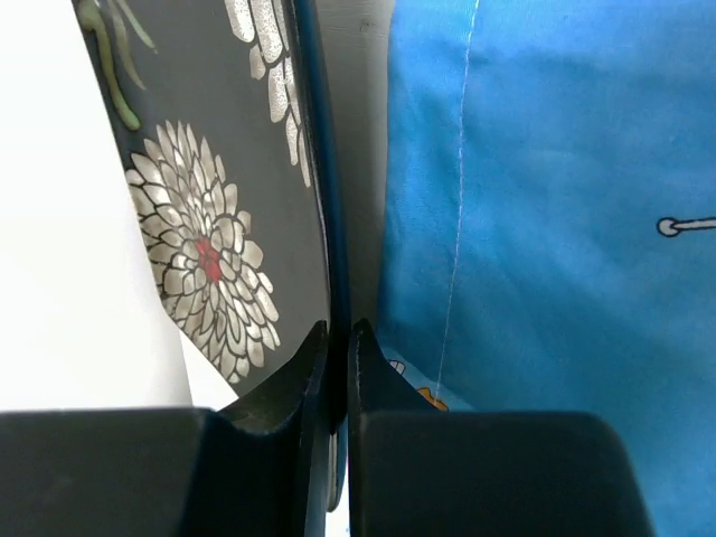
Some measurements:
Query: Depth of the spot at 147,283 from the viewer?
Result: 37.7 cm
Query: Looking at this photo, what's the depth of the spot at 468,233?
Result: 9.9 cm
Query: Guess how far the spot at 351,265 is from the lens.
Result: 14.4 cm
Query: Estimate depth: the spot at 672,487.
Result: 7.6 cm
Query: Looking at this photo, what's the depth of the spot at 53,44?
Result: 26.2 cm
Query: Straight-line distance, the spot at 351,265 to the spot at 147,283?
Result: 29.5 cm
